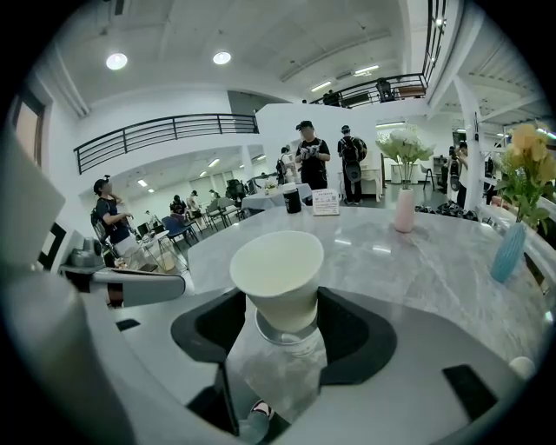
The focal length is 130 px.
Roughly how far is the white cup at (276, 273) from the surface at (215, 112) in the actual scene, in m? 5.396m
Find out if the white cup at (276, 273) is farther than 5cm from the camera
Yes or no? Yes
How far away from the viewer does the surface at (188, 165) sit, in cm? 369.4cm
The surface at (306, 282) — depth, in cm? 6.5cm
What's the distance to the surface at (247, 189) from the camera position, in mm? 3973mm
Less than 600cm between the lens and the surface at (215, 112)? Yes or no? Yes
